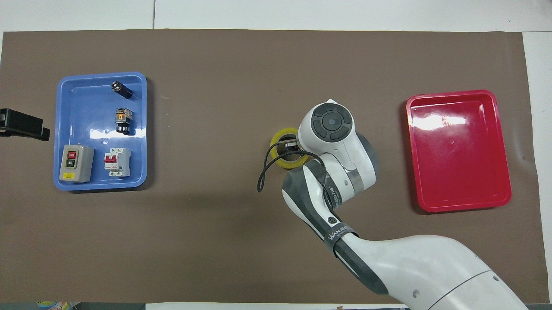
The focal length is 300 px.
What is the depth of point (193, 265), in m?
0.821
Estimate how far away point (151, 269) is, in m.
0.814
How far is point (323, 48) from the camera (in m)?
0.888
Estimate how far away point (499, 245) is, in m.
0.831
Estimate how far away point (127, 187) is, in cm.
83.3
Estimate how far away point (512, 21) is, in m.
0.906
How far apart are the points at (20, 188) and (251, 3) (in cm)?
86.9
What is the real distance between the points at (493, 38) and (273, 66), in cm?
66.6
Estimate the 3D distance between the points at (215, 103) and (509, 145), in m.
0.862
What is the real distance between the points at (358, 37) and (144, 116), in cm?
67.2
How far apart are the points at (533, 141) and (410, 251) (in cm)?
75.6
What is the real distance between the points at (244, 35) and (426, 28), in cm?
55.3
